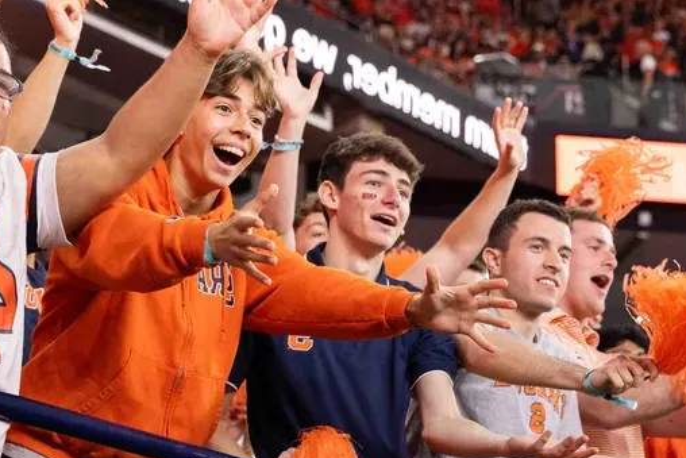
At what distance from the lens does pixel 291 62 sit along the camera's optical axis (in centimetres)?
423

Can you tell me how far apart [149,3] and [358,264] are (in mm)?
7144

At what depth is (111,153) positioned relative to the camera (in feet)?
10.3

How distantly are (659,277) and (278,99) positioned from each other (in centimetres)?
99

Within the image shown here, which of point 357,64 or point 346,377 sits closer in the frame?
point 346,377

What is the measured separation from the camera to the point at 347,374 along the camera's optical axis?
12.1ft

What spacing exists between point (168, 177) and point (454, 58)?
45.9ft

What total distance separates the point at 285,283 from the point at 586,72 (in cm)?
1257

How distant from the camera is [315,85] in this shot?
432 centimetres

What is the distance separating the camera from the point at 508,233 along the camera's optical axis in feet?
14.3

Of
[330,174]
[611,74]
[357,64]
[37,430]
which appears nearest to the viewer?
[37,430]

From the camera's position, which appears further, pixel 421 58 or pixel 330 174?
pixel 421 58

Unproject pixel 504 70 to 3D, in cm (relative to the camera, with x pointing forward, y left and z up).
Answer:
(1468, -133, 130)

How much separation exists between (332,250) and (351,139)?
0.26 metres

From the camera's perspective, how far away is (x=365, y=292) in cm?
321

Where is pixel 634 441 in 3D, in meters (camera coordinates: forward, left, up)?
(4.54, -0.74, -0.54)

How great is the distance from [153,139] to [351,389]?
817mm

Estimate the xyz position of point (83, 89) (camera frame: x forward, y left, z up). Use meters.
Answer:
(12.17, 1.79, 0.96)

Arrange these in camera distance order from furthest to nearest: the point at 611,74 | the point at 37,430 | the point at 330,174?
the point at 611,74 > the point at 330,174 > the point at 37,430

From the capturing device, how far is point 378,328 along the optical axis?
3.19 metres

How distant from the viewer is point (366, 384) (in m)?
3.70

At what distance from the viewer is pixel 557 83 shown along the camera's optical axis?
1461 cm
